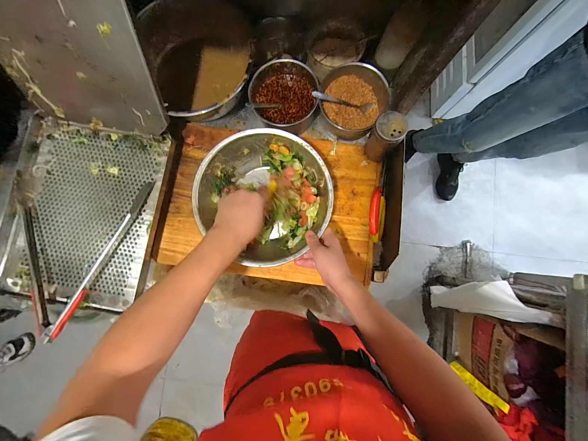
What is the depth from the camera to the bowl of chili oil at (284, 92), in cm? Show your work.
Edges: (290, 58), (290, 132)
Real size parallel to the image plane ~ 16.9 cm
Apparent size = 132 - 58 = 74 px
Focal length ~ 270 px
Distance from the camera = focal length * real size / apparent size = 270 * 16.9 / 74 = 61.7 cm
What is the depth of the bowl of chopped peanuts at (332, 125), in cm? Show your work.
Edges: (354, 62), (354, 140)
Real size parallel to the image plane ~ 17.7 cm
Apparent size = 140 - 62 = 78 px
Distance from the camera = focal length * real size / apparent size = 270 * 17.7 / 78 = 61.3 cm
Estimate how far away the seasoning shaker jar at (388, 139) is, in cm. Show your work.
Edges: (399, 112), (373, 161)
Real size parallel to the image plane ~ 11.8 cm
Apparent size = sqrt((399 - 373)**2 + (161 - 112)**2) = 55 px
Distance from the camera = focal length * real size / apparent size = 270 * 11.8 / 55 = 57.9 cm
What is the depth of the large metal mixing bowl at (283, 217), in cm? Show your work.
Edges: (191, 197), (333, 197)
Real size parallel to the image plane ~ 30.1 cm
Apparent size = 333 - 191 = 142 px
Distance from the camera = focal length * real size / apparent size = 270 * 30.1 / 142 = 57.2 cm
